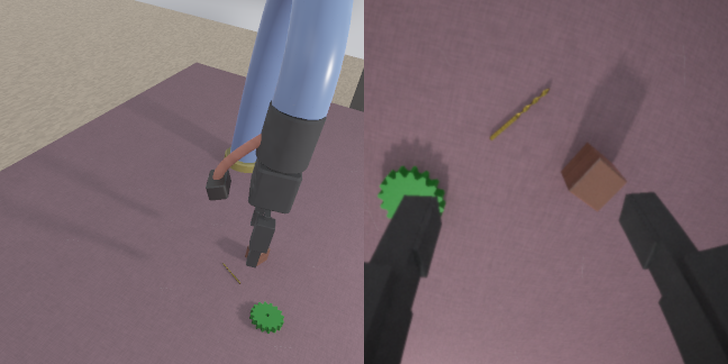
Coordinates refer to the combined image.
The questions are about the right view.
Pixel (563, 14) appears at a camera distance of 13.7 centimetres.
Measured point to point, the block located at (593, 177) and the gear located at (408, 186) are 12.0 centimetres apart.
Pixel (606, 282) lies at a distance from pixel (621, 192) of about 10.6 centimetres.
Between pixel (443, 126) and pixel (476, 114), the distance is 2.3 centimetres.
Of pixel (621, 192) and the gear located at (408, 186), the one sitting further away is pixel (621, 192).
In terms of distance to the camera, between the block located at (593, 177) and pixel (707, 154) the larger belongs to pixel (707, 154).
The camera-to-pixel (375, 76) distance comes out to 13.5 centimetres.
